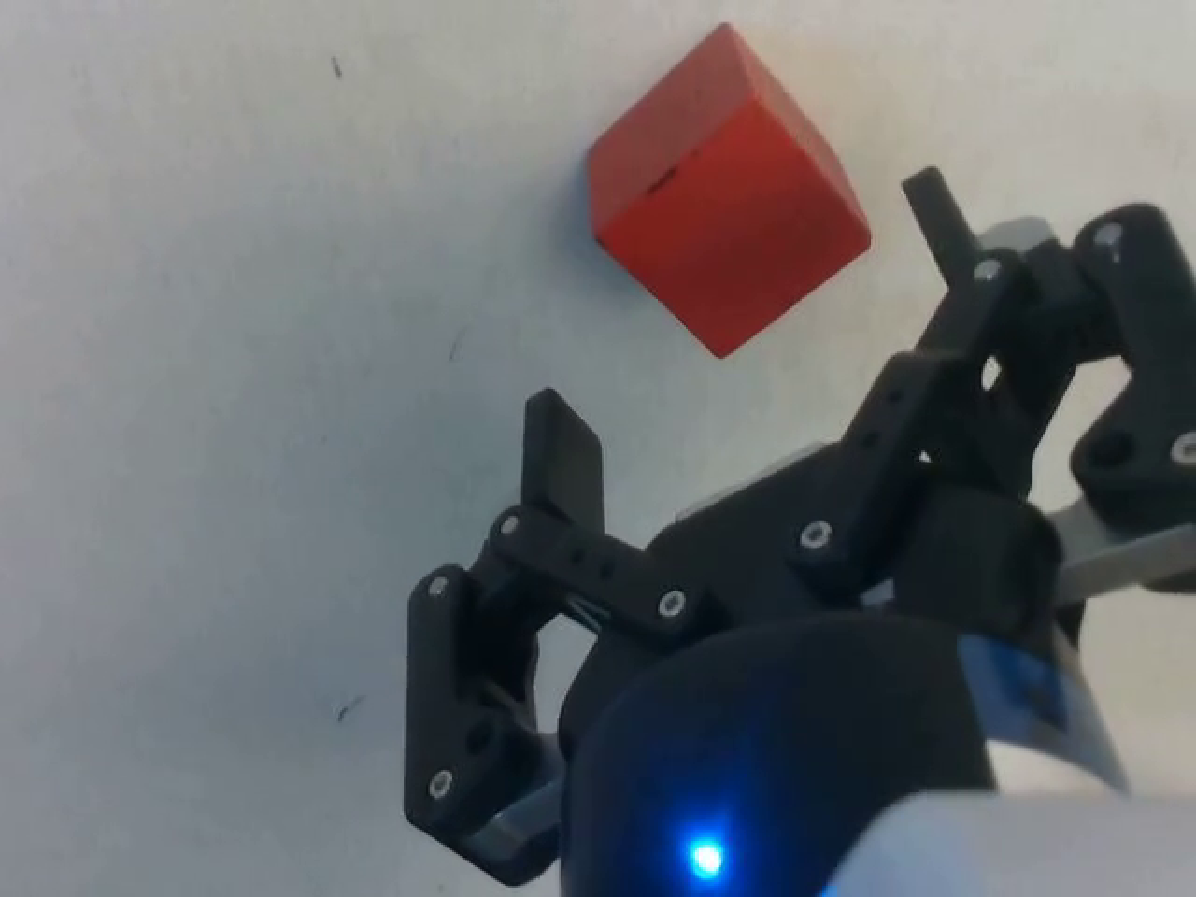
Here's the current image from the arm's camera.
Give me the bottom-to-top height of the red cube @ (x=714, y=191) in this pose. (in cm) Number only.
5.4
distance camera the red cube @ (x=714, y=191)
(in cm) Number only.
25.8
